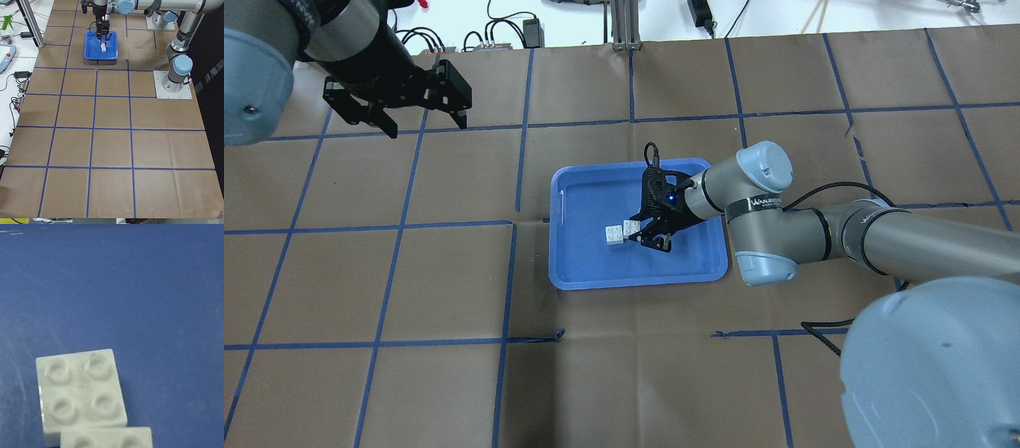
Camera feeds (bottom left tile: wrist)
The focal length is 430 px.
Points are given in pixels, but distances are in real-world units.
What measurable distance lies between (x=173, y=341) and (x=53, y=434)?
77 mm

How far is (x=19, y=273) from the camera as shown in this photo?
22.0 cm

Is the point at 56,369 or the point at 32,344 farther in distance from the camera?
the point at 32,344

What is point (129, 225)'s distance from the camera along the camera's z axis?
244 mm

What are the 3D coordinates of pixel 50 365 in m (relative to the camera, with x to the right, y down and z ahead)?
(-0.025, 0.012, 0.175)

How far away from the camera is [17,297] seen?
21.2cm

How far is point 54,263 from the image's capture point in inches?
8.88

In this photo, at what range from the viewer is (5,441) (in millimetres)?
177

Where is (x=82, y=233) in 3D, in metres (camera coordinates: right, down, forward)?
(-0.016, -0.056, 0.238)

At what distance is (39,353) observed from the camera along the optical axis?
0.198 m

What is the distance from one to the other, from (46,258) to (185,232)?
79 mm

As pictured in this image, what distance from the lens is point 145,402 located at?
19.1 cm

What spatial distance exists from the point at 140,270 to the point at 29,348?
0.238 feet

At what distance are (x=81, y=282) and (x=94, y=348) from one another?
3.9 cm

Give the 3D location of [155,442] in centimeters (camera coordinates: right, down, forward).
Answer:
(1.8, 4.4, 18.3)

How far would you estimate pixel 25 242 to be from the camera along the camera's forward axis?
0.757 feet

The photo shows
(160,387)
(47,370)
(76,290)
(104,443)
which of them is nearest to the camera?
(104,443)

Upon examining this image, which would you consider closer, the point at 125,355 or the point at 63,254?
the point at 125,355

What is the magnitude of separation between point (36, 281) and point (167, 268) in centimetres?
6.9

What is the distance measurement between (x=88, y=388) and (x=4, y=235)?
10.9cm

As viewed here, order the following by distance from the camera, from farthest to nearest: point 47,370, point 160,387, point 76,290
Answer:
point 76,290, point 160,387, point 47,370

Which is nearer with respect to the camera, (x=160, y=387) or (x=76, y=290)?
(x=160, y=387)

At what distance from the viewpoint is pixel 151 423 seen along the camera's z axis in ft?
0.613
